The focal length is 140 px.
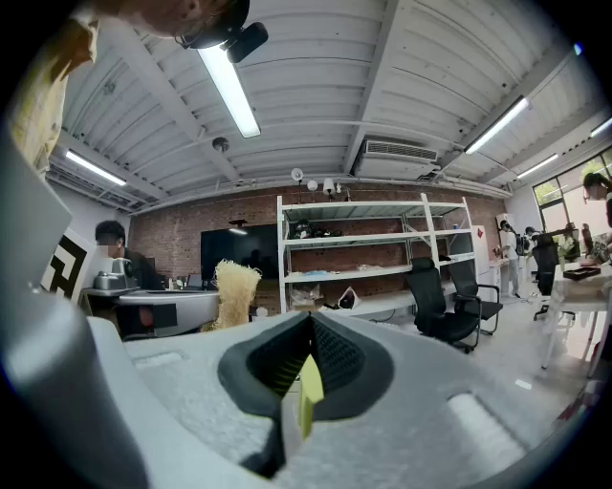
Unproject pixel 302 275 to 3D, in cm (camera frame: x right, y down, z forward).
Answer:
(-7.0, 39.4, 160.6)

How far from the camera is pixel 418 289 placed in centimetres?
132.7

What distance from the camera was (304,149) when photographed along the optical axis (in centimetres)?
207.3

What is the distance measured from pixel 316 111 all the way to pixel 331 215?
1415 millimetres

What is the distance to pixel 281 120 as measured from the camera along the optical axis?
151.2 cm

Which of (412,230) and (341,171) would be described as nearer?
(412,230)

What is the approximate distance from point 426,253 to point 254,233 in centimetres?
288.8

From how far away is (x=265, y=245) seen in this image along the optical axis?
5.996 ft

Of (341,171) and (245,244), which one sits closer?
(245,244)

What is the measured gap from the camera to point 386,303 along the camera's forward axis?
163.1cm

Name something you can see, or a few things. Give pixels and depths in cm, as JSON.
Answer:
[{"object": "scrubber", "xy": [235, 292], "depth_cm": 12.1}]

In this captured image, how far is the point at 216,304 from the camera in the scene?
0.117m

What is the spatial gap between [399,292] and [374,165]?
2.049 metres

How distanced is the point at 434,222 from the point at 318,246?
7.592 feet

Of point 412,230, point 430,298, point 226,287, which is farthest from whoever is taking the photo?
point 412,230

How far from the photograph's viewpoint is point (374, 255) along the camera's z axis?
2237 millimetres

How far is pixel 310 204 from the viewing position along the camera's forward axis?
169.4 centimetres

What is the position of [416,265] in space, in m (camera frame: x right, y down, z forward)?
(1.221, 0.276, 1.412)
